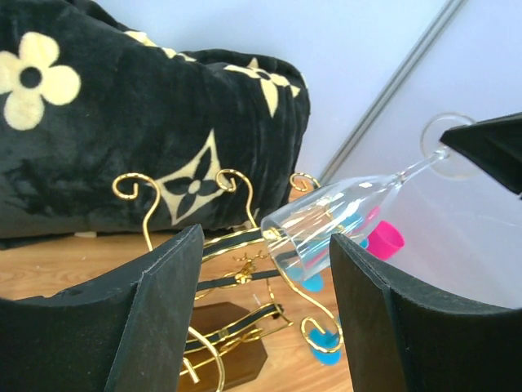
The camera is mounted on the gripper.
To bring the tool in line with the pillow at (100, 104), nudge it left.
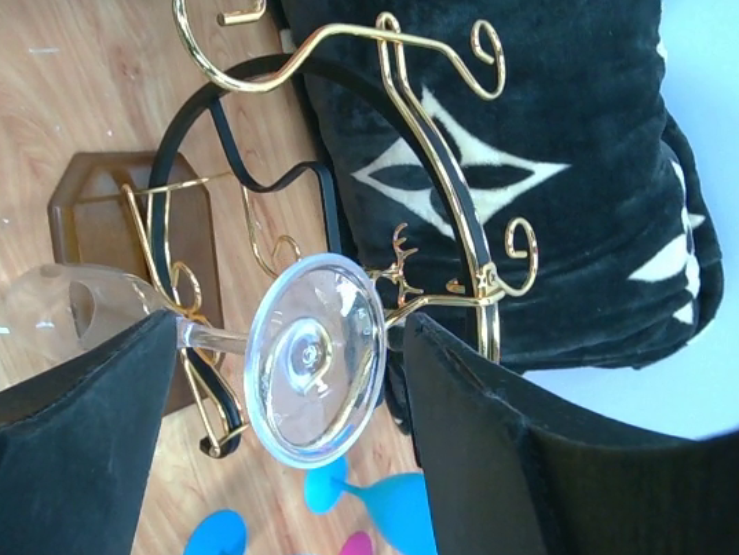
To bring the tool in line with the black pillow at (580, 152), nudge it right.
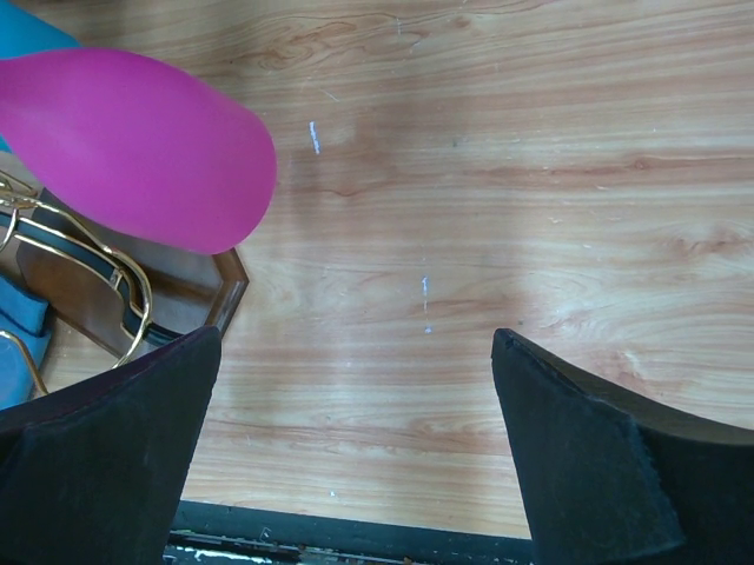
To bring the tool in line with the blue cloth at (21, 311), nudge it left.
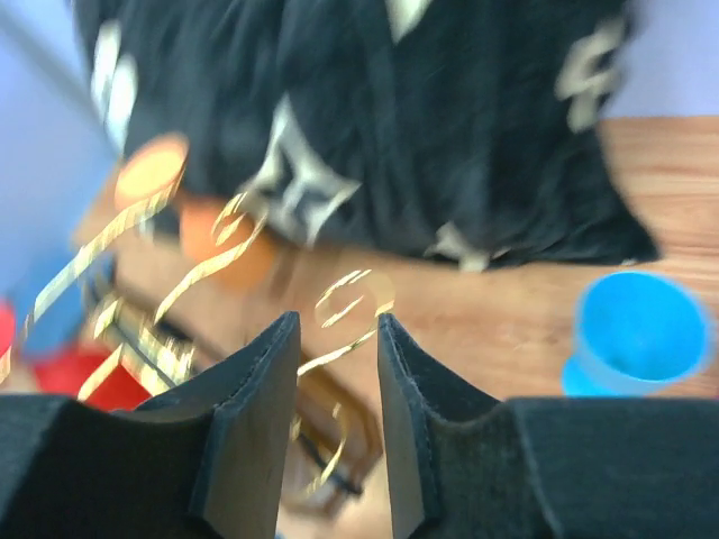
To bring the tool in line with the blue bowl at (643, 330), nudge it right.
